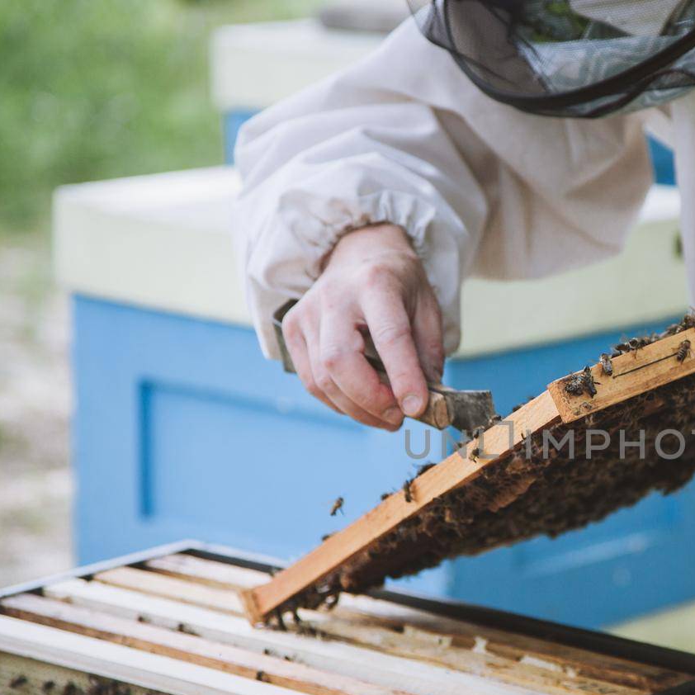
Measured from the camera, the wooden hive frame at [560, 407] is 1.05 m away.
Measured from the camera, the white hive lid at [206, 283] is 1.89 m away.
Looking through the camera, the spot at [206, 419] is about 1.97 m away.
